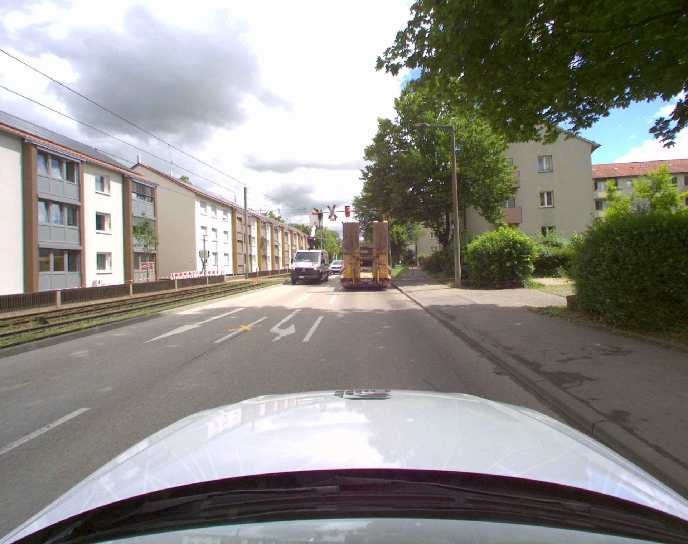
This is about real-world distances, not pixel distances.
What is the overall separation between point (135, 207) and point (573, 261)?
2826cm

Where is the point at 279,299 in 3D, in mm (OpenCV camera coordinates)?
(-2598, 1096, 14283)

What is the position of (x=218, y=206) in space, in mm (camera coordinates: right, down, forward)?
(-14426, -7482, 40365)

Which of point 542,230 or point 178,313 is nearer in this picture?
point 178,313

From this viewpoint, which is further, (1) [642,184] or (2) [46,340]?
(1) [642,184]

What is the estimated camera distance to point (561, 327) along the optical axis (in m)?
6.47

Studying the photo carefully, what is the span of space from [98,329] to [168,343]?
242 centimetres

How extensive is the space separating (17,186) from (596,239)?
24.7 meters

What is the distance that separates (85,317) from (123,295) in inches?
309

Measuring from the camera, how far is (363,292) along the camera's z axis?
661 inches

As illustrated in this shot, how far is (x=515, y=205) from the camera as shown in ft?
83.5

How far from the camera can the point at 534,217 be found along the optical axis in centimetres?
2507

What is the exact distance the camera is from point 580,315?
7115 mm

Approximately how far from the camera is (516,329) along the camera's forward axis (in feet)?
21.6

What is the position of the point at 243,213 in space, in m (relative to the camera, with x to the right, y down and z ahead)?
(-13.28, -7.61, 46.42)

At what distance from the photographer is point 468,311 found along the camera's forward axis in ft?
31.0

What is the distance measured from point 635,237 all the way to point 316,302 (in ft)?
31.9

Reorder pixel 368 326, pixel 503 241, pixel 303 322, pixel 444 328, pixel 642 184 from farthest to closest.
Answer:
pixel 642 184, pixel 503 241, pixel 303 322, pixel 368 326, pixel 444 328

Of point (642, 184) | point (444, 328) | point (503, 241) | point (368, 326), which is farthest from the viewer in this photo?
point (642, 184)

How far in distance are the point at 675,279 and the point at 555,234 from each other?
808 inches

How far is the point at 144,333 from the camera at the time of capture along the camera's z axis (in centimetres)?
786

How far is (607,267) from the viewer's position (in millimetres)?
5941
